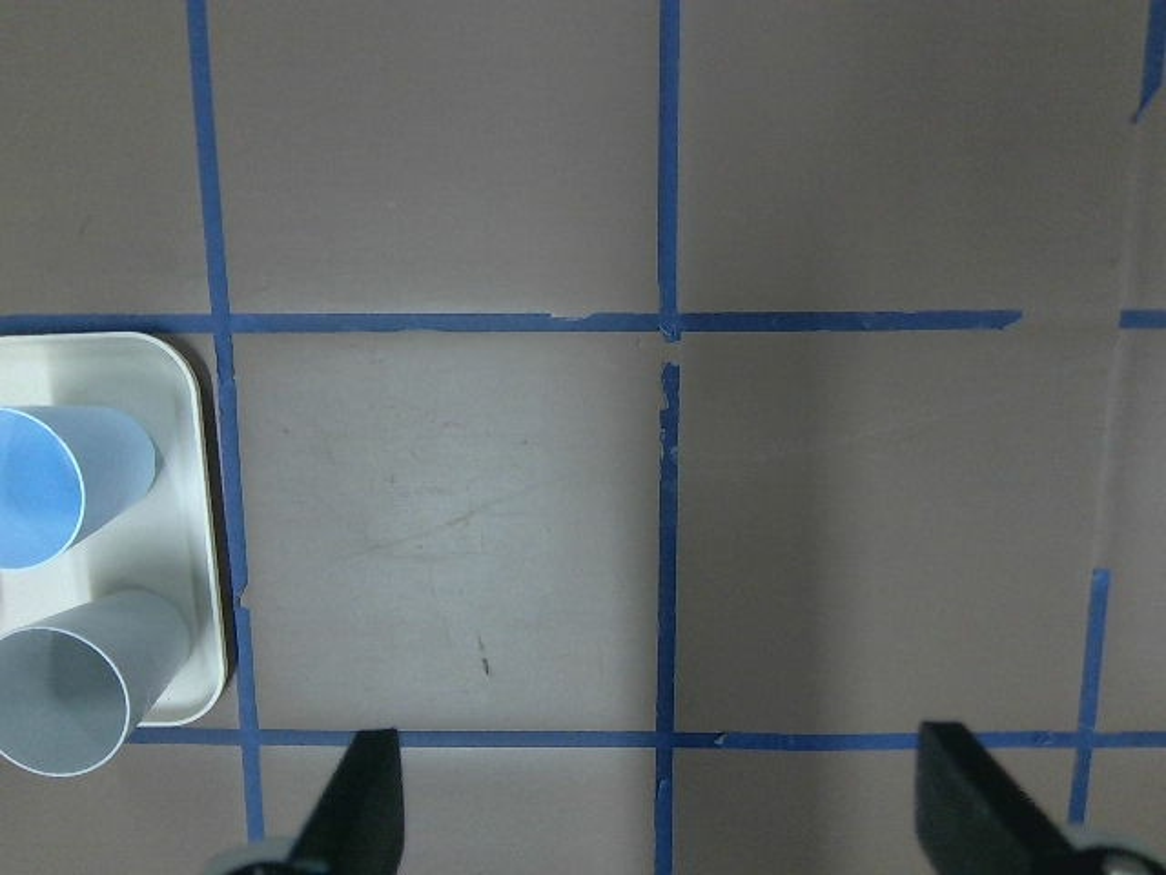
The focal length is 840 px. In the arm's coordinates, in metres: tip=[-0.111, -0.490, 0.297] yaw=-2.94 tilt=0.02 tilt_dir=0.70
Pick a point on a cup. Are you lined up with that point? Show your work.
Cup: at (86, 669)
Where the gripper would land: (622, 478)
Offset right in the image ≈ -0.292 m
Offset up in the image ≈ -0.095 m
Image right, in the arm's axes = (cos(yaw), sin(yaw)) = (cos(-2.94), sin(-2.94)) = (-0.980, -0.200)
Image up, in the arm's axes = (-sin(yaw), cos(yaw)) = (0.200, -0.980)
Move = offset right × image right + offset up × image up = -0.292 × (-0.980, -0.200) + (-0.095) × (0.200, -0.980) = (0.267, 0.151) m
New position = tip + move = (-0.111, -0.490) + (0.267, 0.151) = (0.156, -0.339) m
Length of the move = √(0.267² + 0.151²) = 0.307 m
Lined up (within 0.02 m)? 0.307 ≥ 0.02, so no
